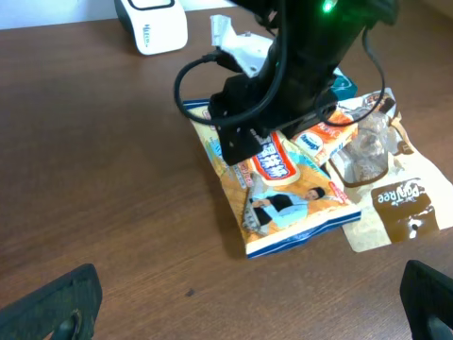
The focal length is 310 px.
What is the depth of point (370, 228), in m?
0.35
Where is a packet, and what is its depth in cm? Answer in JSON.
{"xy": [404, 197], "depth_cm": 36.5}
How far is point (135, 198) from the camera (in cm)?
33.7
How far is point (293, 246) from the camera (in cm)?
32.3
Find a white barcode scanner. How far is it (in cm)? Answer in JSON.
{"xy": [152, 18], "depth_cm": 46.9}
